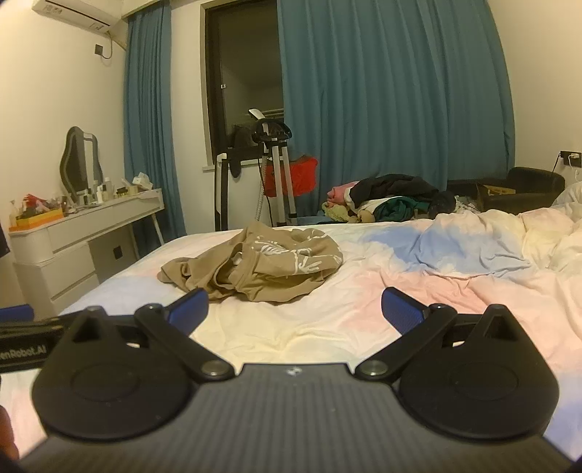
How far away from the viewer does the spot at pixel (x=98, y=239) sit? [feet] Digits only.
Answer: 5.3
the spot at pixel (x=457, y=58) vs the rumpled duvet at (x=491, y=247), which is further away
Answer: spot at pixel (x=457, y=58)
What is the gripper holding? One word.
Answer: Nothing
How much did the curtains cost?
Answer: Can't tell from the photo.
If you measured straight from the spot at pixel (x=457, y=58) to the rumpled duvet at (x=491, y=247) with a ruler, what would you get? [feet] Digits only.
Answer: 5.8
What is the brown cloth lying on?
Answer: The brown cloth is lying on the bed.
